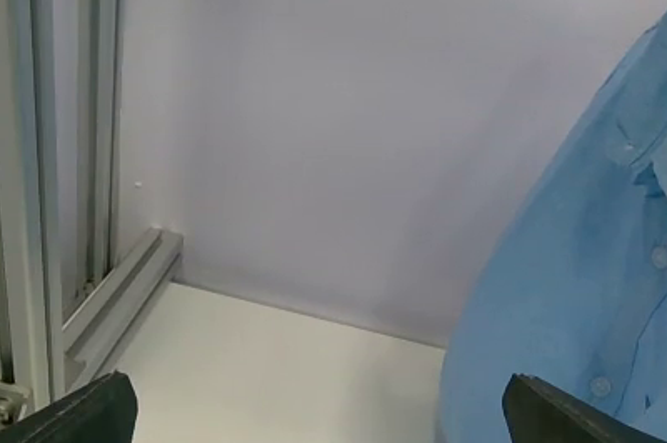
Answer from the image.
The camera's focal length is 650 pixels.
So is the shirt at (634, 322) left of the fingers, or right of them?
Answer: Right
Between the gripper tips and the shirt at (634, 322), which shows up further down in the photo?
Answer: The gripper tips
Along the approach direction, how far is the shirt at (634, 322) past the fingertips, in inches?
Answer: 5.6 inches
